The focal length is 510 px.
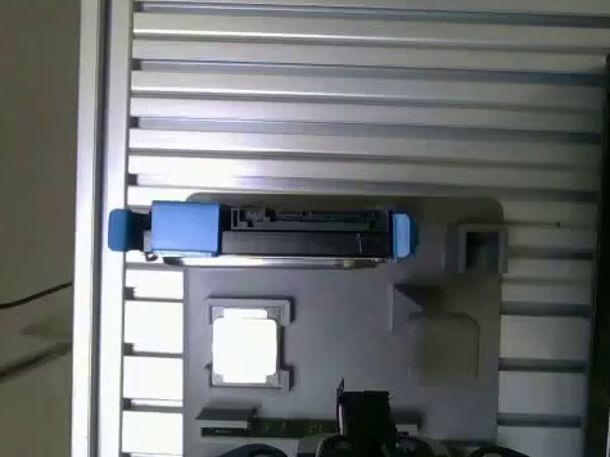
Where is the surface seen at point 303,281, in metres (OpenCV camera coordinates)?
(-0.001, 0.036, 0.341)

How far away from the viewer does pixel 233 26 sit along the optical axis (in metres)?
0.358

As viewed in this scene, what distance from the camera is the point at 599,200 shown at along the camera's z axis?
1.110ft

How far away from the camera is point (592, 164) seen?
0.340 meters

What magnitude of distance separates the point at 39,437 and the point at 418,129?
1209mm

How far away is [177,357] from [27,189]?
1.011m

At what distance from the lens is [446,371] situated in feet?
1.103

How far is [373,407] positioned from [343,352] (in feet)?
0.632

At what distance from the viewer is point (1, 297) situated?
1.179 metres

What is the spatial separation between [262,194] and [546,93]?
0.204 meters

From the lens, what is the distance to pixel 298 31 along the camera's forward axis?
354 millimetres

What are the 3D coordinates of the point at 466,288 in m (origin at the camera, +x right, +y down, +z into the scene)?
(0.109, 0.040, 0.337)

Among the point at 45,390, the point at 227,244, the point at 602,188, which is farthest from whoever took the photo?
the point at 45,390

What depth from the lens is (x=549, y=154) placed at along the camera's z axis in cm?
34.1

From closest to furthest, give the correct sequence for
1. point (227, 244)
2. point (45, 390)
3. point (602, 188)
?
point (227, 244), point (602, 188), point (45, 390)

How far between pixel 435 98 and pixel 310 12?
0.104 meters

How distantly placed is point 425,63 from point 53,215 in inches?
41.70

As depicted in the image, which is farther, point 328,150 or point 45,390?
point 45,390

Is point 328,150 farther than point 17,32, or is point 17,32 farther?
point 17,32

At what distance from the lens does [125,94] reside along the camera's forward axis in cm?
36.1

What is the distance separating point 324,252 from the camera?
0.196 m

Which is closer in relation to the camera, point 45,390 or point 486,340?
point 486,340

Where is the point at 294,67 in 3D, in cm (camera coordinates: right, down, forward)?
(-0.7, -11.0, 35.5)
